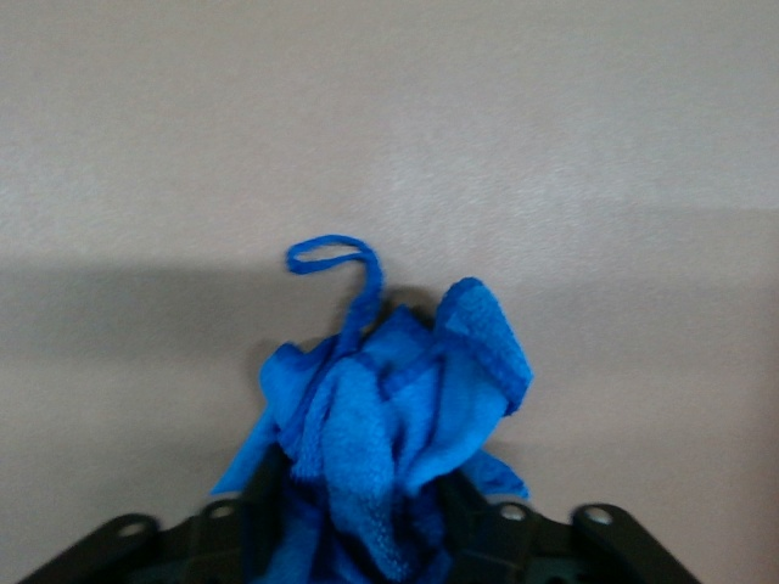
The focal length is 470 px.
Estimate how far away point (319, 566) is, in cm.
11.2
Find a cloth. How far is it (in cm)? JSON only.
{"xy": [374, 414], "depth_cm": 12.1}
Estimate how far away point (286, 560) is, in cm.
10.7
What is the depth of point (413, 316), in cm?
14.0
